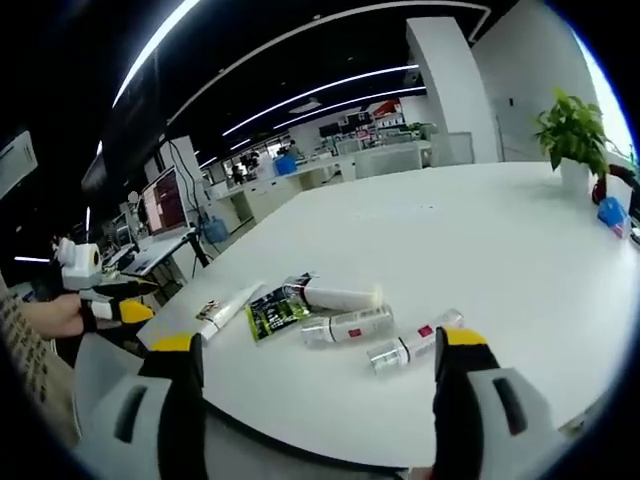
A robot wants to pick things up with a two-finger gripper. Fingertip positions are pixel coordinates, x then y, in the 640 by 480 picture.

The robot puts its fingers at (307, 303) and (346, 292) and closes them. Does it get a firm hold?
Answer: No

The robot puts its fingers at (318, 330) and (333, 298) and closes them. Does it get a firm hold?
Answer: No

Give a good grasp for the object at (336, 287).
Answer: [[298, 354], [321, 315]]

